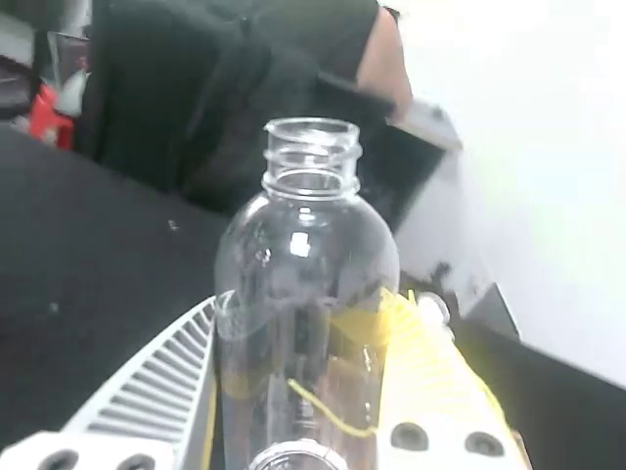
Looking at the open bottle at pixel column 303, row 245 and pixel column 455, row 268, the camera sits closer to the open bottle at pixel column 303, row 245.
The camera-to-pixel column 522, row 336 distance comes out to 1.306 m.
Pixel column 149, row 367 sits 0.094 m from the camera.
